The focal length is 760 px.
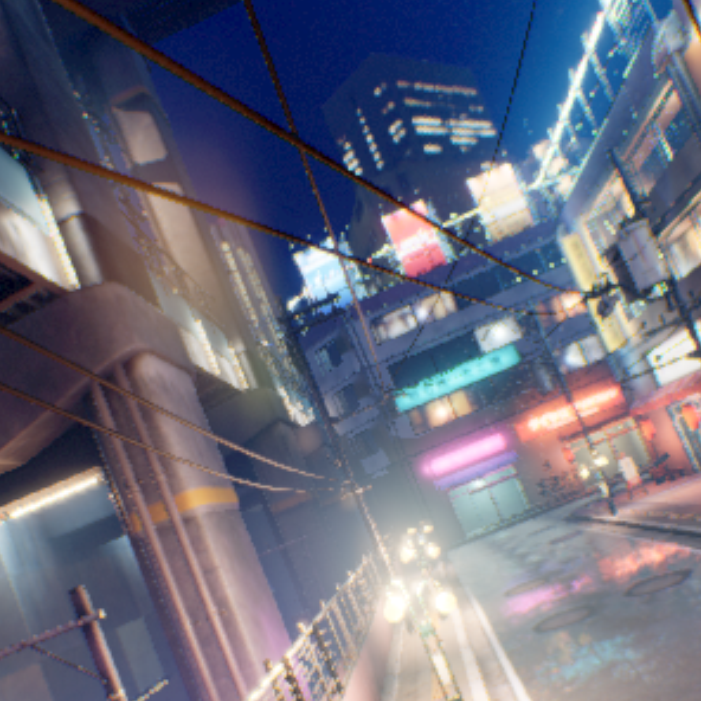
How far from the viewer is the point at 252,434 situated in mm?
27481

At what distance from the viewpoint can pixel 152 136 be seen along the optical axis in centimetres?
3076

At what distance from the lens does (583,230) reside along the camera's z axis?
33415 mm

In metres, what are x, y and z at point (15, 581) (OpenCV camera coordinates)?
(-11.07, 7.70, 23.80)

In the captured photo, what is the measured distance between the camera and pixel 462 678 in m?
13.1

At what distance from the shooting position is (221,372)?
25.3m

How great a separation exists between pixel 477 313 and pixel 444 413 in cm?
626

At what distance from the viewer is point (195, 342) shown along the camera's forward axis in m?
23.4

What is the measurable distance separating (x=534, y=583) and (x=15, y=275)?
51.8 ft

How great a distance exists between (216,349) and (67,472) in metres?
11.4

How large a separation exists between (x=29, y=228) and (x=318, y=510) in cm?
1778

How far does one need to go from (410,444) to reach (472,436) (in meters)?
3.69

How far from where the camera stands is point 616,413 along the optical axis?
1759 inches

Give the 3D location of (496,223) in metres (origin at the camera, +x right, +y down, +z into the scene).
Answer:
(9.05, -7.41, 49.61)

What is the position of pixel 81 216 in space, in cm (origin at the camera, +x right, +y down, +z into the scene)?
(-518, -243, 1507)

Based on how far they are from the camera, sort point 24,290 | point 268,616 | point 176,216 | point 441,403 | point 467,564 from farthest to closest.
point 441,403 → point 467,564 → point 176,216 → point 268,616 → point 24,290

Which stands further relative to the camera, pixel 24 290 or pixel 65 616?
pixel 65 616

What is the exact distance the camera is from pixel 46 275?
529 inches

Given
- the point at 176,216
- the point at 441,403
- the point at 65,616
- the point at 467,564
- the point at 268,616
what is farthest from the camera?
the point at 441,403

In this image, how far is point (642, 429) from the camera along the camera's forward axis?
32589 mm

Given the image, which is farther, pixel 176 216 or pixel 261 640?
pixel 176 216

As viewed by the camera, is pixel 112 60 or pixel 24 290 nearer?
pixel 24 290

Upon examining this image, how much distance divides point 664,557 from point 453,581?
11.7m
